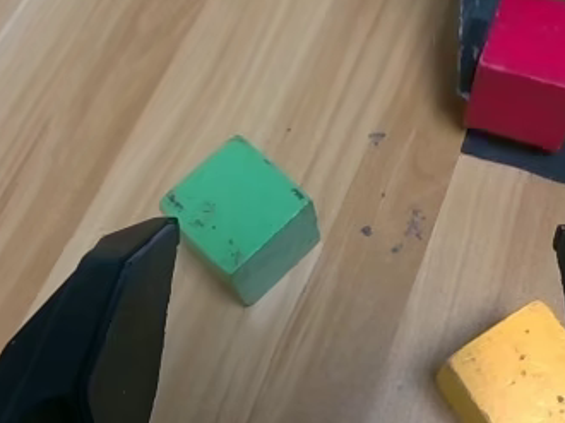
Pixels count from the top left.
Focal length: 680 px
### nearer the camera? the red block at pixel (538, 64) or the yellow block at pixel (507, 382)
The yellow block is nearer.

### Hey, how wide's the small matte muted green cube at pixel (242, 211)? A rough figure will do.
Just about 5 cm.

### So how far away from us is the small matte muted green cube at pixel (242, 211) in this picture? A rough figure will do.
It's 23 cm away.

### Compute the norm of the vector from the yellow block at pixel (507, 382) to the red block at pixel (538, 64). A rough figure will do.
My estimate is 11 cm.

